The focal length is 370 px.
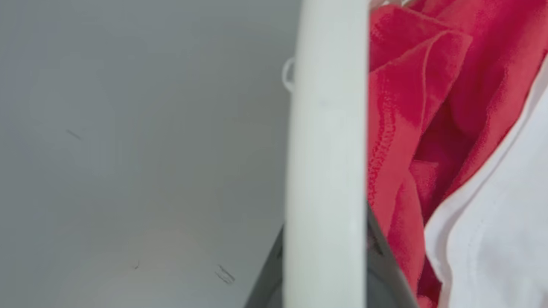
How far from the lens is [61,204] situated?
0.215m

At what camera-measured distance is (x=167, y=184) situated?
0.224m

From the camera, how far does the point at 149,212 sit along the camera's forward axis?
0.222m

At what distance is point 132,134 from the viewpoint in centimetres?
22.4

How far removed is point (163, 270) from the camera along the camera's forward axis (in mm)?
215

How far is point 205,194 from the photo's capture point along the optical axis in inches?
8.78

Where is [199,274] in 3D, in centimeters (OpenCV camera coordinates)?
(-4.4, 7.1, 21.5)

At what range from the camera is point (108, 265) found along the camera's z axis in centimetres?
21.3

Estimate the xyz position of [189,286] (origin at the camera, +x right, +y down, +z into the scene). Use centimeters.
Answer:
(-4.9, 7.7, 21.4)

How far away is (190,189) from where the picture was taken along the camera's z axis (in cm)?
22.3

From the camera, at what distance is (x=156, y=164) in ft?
0.735
